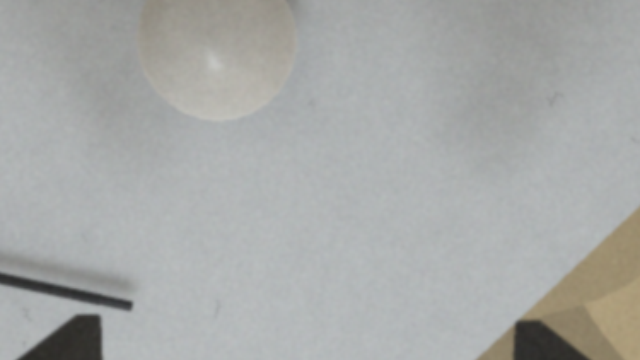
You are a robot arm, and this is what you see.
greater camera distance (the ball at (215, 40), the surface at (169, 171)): The surface at (169, 171)
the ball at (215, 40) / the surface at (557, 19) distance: 10.5 cm
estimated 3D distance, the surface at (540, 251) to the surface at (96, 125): 14.4 cm
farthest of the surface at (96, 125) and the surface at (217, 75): The surface at (96, 125)
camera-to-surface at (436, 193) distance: 20.7 cm
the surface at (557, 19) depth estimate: 19.6 cm
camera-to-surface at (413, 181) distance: 20.6 cm
